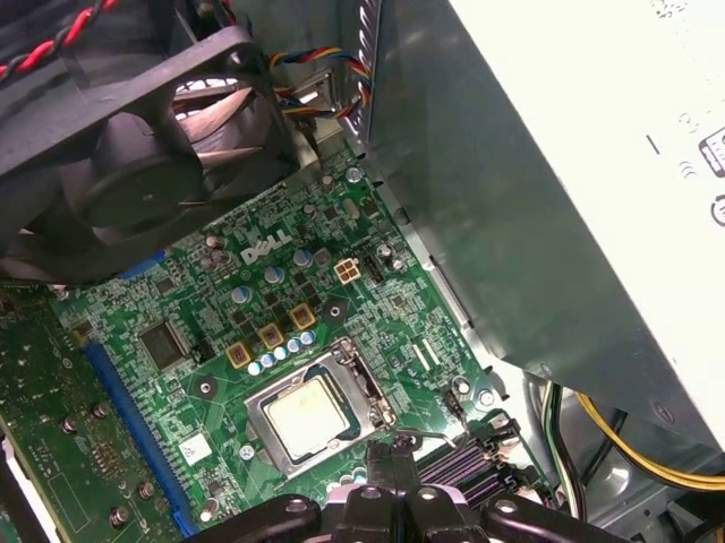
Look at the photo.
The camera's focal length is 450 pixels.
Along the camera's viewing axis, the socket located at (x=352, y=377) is 22.2 cm out.
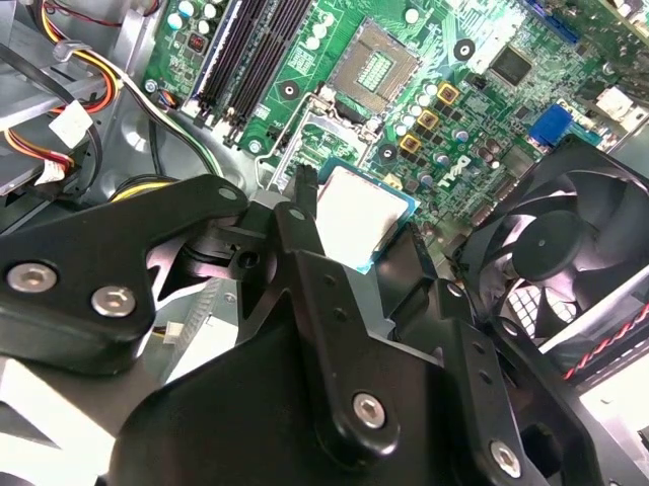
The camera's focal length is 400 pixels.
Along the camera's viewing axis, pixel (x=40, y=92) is 18.1 cm out.
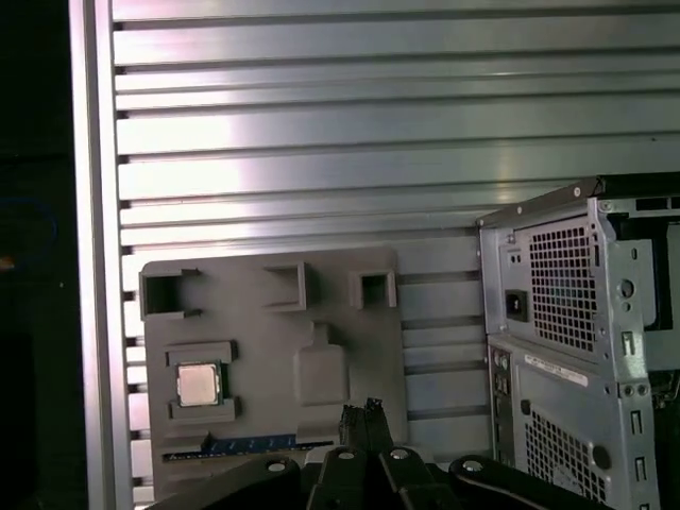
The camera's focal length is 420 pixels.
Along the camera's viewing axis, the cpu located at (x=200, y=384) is 34.2 cm out.
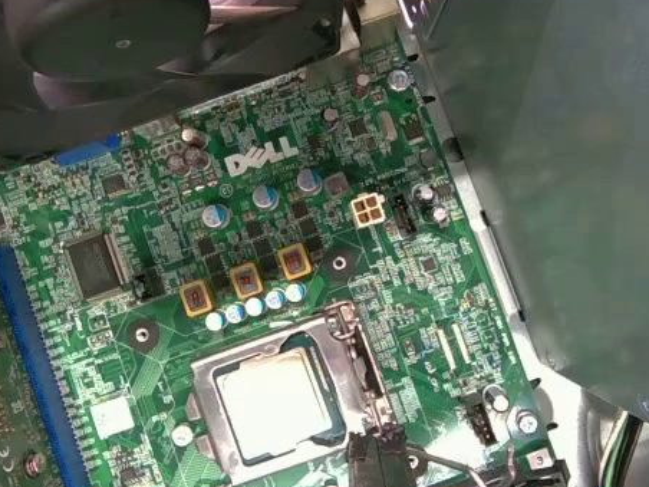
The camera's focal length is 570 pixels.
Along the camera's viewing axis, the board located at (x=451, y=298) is 20.8 cm out.
